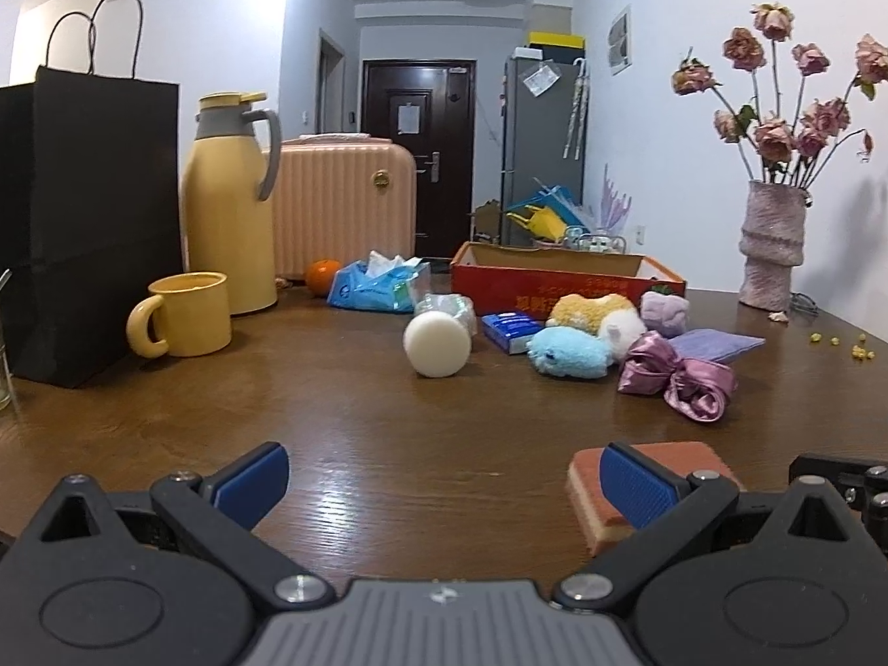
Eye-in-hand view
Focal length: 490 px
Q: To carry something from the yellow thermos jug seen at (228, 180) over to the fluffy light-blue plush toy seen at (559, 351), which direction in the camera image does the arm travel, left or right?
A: right
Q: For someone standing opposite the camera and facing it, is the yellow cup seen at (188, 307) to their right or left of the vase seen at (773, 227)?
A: right
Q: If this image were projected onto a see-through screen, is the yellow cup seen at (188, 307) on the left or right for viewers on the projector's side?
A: left
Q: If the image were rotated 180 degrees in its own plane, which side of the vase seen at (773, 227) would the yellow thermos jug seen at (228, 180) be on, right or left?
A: right
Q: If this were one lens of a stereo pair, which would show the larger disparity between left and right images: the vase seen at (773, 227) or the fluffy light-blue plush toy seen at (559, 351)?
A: the fluffy light-blue plush toy
